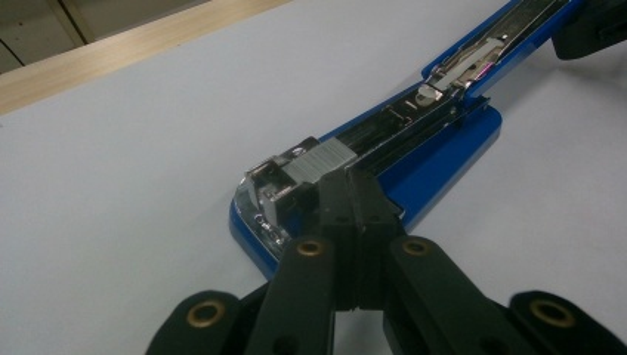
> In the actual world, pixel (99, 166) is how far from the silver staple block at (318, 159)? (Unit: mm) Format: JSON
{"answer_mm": 121}
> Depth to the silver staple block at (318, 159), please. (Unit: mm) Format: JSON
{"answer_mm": 95}
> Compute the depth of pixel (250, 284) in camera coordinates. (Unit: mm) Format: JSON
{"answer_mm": 115}
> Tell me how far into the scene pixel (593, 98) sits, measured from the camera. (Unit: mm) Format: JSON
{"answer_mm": 176}
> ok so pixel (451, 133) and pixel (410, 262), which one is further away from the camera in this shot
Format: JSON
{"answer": "pixel (451, 133)"}
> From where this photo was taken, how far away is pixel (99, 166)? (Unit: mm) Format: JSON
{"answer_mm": 154}
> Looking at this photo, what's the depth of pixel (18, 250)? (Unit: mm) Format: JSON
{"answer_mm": 127}
